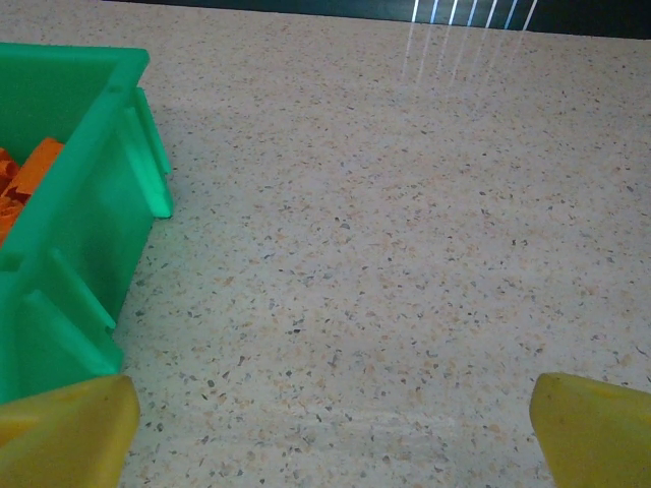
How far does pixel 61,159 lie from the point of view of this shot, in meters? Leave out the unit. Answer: 0.136
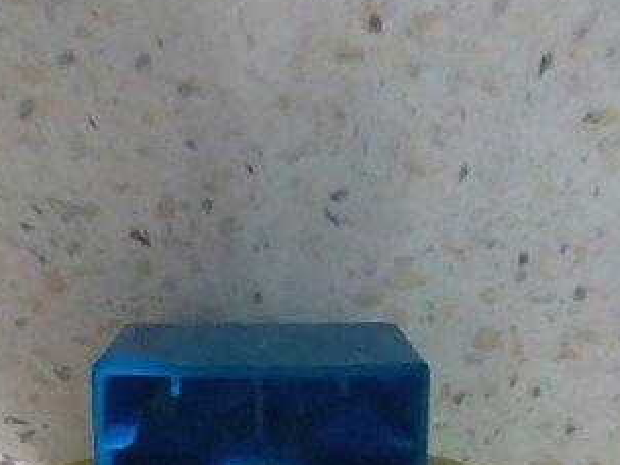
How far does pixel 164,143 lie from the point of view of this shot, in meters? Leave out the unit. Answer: 0.102
